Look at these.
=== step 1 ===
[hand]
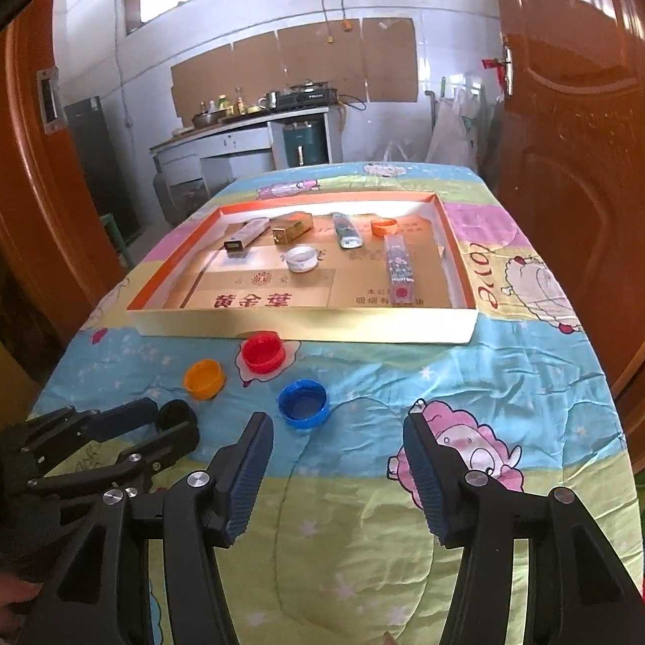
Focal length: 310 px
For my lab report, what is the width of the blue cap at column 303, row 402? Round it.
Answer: 0.03 m
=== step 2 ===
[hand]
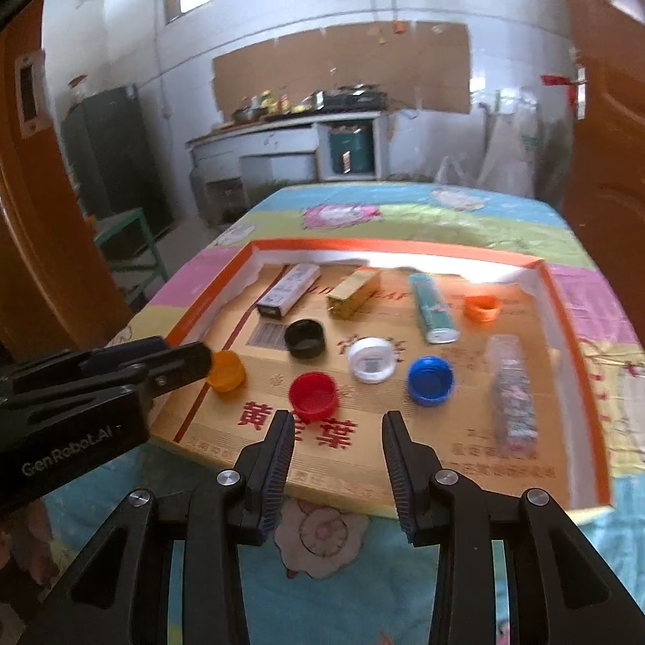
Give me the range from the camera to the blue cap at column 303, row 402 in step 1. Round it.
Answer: 0.19 m
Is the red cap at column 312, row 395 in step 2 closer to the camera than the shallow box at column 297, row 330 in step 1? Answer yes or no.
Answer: yes
